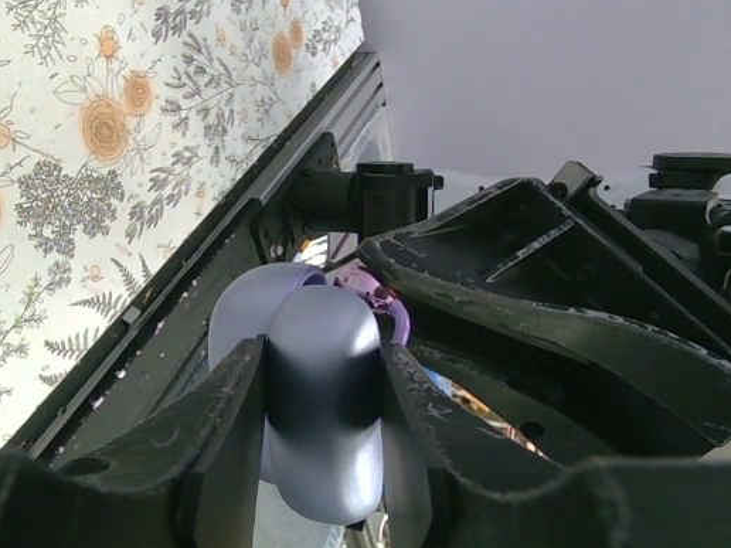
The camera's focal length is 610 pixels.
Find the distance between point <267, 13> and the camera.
approximately 56.2 cm
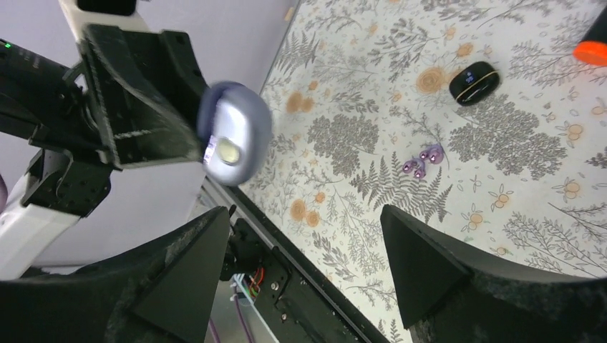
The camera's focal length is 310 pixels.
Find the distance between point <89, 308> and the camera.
approximately 5.6 cm
